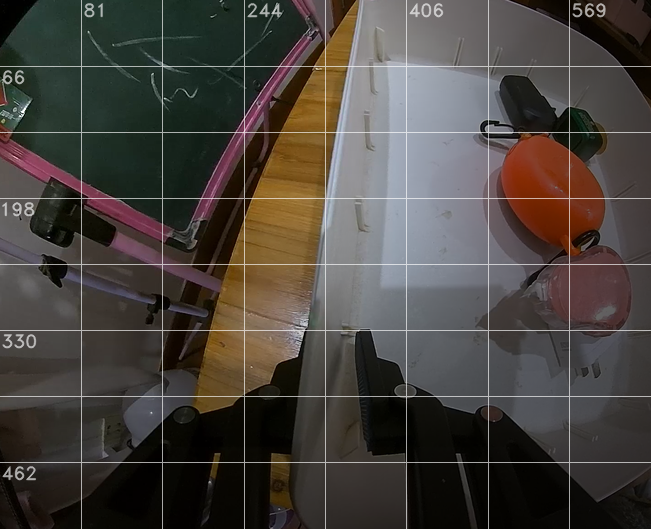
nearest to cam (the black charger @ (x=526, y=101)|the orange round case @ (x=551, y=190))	The orange round case.
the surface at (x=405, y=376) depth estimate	14 centimetres.
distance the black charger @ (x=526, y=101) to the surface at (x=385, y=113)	12 centimetres.
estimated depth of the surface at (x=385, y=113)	18 centimetres.
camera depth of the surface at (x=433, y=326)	14 centimetres.
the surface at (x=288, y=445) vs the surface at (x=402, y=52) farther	The surface at (x=402, y=52).
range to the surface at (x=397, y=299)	15 centimetres.
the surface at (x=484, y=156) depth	17 centimetres.
